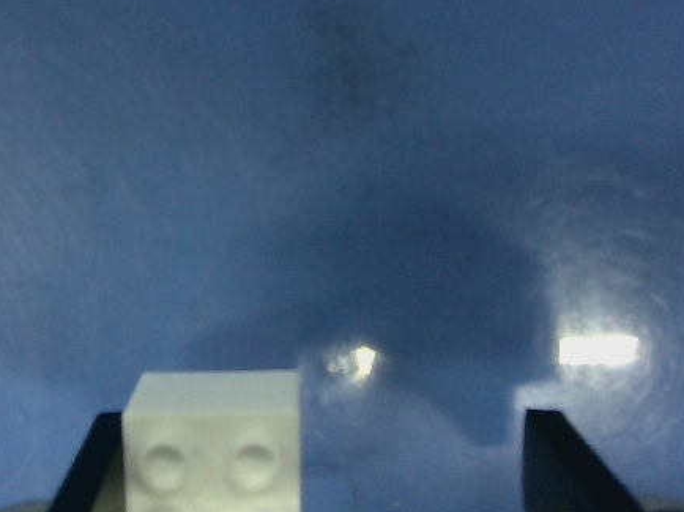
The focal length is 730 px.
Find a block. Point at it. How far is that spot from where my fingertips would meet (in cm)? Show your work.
Where the fingertips would meet: pixel (333, 428), depth ~ 16.0 cm
Block: pixel (211, 438), depth ~ 13.2 cm
Forward = object depth - fingertip depth = 13.2 - 16.0 = -2.8 cm
Right of the fingertips ~ -2.4 cm
Down from the fingertips ~ -0.8 cm
Straight-line distance = sqrt(forward**2 + right**2 + down**2) = sqrt((-2.8)**2 + (-2.4)**2 + (-0.8)**2) = 3.8 cm
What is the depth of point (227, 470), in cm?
13.2
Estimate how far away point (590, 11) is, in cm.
14.9
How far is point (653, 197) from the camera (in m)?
0.153
